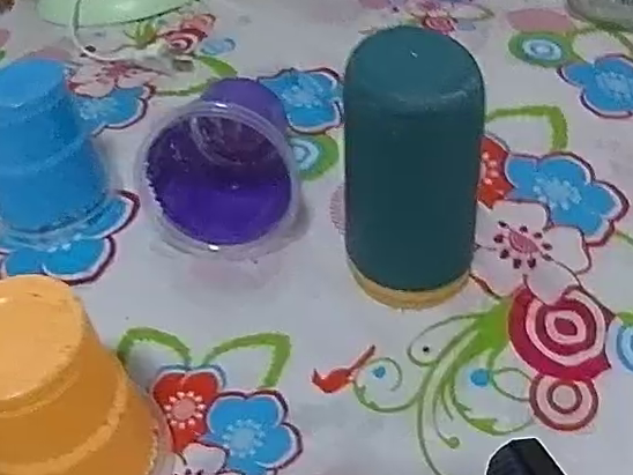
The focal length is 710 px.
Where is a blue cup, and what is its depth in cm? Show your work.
Location: (45, 173)
Endpoints: (17, 61), (60, 229)
Apparent span = √((60 - 17)² + (229 - 61)²) = 173 px
Actual span ≈ 9.2 cm
Distance from the camera = focal length · actual span / apparent span = 710 · 9.2 / 173 = 37.8 cm
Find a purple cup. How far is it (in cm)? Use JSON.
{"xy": [218, 178], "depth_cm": 38.8}
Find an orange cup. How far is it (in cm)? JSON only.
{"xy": [52, 413], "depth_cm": 20.9}
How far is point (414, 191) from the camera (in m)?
0.265
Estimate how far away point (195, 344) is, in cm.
31.0
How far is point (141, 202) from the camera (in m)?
0.390
